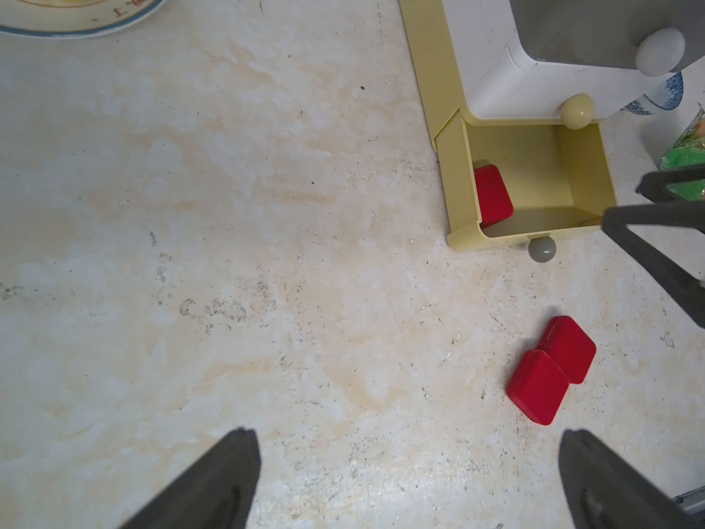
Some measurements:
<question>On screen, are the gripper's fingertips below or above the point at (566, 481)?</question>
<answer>The gripper's fingertips appear above the point at (566, 481) in the picture.</answer>
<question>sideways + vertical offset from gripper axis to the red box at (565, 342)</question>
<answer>To center the red box at (565, 342) on the tool axis, the gripper moves 18.3cm to the right and 15.7cm down.</answer>
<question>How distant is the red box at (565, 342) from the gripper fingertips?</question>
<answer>About 32.2cm from the red box at (565, 342).</answer>
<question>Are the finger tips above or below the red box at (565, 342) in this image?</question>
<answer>In the image, the finger tips are below the red box at (565, 342).</answer>
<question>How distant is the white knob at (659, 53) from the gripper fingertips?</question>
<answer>About 29.4cm from the white knob at (659, 53).</answer>
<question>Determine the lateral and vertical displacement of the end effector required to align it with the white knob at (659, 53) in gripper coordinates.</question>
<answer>It's 18.6cm to the right and 10.0cm up in the gripper's frame.</answer>
